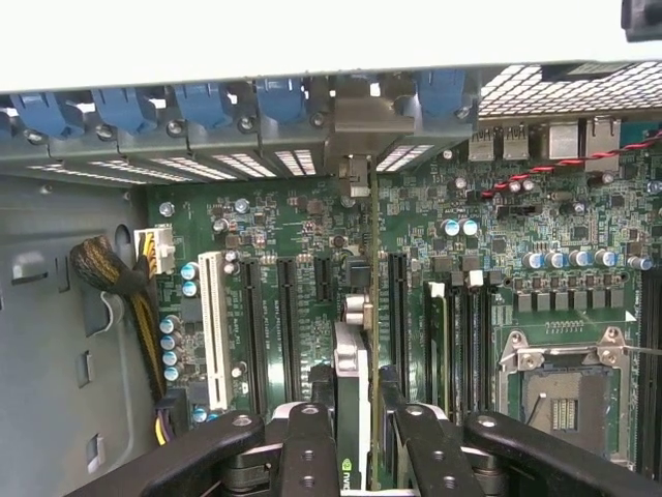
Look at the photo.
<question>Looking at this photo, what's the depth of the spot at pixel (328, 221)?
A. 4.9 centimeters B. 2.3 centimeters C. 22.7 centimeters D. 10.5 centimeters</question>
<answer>C</answer>
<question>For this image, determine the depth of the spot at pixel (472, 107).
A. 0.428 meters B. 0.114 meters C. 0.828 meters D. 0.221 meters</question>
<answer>B</answer>
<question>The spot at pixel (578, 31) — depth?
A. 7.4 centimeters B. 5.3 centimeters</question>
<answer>A</answer>
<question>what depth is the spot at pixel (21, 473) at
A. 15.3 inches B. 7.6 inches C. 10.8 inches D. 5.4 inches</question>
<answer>D</answer>
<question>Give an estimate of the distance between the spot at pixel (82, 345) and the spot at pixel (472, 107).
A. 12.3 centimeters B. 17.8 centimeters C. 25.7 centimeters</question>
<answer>B</answer>
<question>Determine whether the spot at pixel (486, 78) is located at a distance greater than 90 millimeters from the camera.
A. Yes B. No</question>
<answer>A</answer>
